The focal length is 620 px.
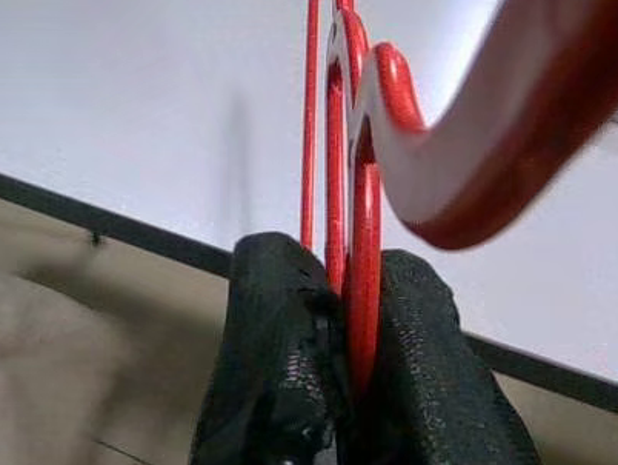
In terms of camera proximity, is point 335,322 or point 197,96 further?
point 197,96

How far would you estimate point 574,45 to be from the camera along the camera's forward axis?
56mm

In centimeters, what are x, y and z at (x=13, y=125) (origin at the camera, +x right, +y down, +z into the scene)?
(-14.5, -5.2, 29.7)

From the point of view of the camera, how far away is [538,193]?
0.062 meters

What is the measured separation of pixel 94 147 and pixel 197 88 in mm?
83

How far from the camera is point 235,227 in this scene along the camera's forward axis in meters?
0.263

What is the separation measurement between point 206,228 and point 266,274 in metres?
0.188

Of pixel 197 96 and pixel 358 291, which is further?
pixel 197 96

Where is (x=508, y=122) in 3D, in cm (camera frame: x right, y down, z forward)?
(1.9, -1.0, 5.9)

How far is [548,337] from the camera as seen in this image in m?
0.239

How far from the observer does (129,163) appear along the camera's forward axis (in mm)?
288

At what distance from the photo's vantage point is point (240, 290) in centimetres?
7.5

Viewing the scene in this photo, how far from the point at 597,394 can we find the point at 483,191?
0.665 ft

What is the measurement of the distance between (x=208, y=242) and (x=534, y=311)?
133mm

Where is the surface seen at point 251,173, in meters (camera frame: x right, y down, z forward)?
(-0.028, -0.028, 0.295)

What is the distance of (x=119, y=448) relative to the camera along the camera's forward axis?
0.902 meters

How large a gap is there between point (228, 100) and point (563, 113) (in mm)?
304

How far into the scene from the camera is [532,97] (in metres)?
0.058

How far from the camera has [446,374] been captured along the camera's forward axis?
0.064 m
